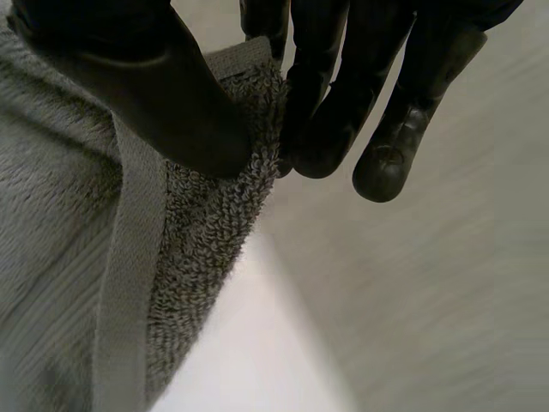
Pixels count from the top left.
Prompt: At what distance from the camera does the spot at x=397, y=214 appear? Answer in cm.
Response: Approx. 57 centimeters.

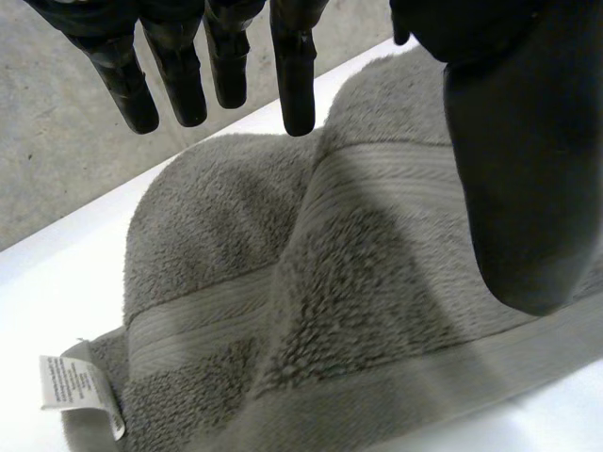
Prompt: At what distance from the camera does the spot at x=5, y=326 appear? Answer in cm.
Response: Approx. 37 centimeters.

